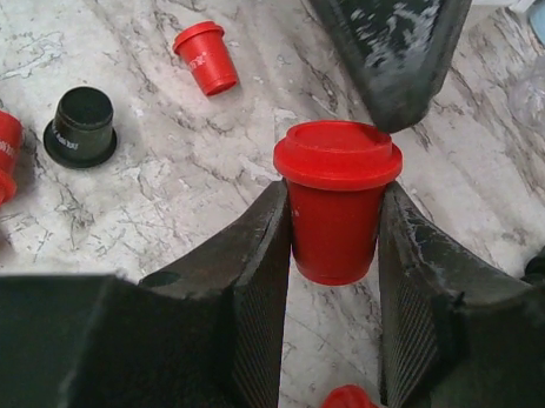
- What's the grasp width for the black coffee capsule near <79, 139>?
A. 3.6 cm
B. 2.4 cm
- A
